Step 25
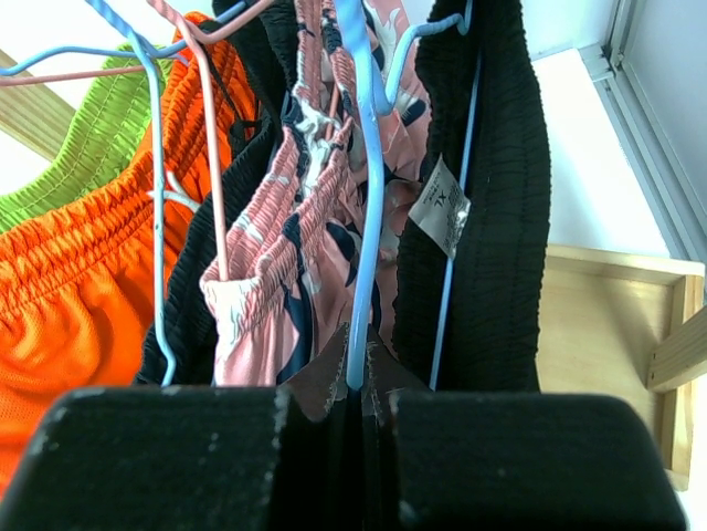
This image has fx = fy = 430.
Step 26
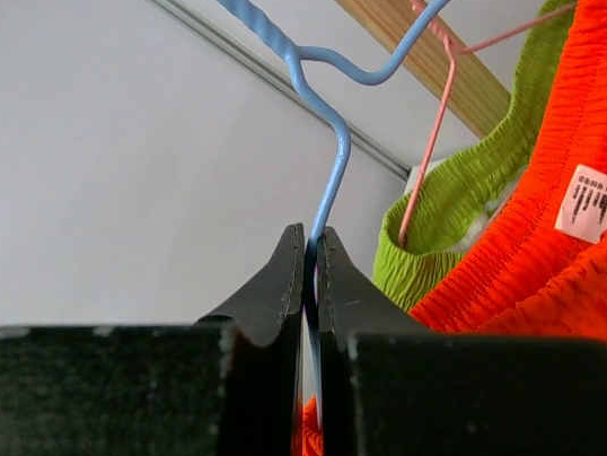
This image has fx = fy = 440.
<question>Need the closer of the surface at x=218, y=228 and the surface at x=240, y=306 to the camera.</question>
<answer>surface at x=240, y=306</answer>
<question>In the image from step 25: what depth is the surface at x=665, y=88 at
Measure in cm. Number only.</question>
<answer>59.3</answer>
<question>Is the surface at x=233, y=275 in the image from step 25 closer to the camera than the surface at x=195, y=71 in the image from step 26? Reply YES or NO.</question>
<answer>YES</answer>
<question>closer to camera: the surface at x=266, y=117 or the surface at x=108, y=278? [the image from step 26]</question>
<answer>surface at x=108, y=278</answer>
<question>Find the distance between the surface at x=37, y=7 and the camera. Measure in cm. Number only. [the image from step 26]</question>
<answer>79.6</answer>
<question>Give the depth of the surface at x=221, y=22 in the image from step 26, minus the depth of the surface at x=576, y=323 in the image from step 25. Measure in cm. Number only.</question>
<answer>30.3</answer>
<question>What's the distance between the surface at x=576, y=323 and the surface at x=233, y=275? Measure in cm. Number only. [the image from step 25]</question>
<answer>47.1</answer>
